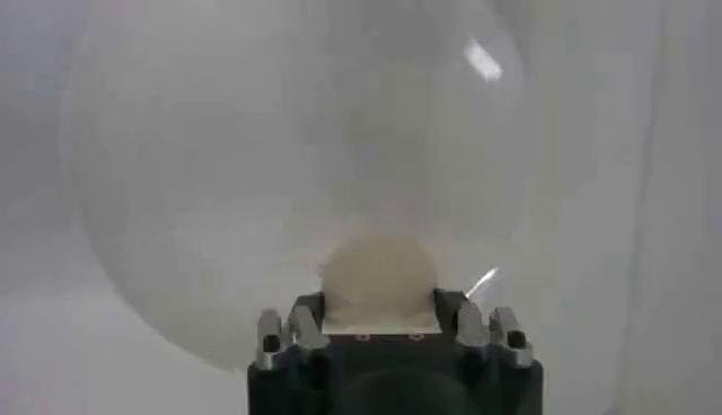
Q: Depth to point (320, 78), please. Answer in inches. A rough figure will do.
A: 10
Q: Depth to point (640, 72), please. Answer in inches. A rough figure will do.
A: 13
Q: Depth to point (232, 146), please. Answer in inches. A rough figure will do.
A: 10
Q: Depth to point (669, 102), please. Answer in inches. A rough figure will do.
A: 13
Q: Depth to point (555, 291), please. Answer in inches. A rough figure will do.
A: 13
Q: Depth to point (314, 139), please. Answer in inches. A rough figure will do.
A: 10
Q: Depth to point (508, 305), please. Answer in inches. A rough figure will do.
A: 13
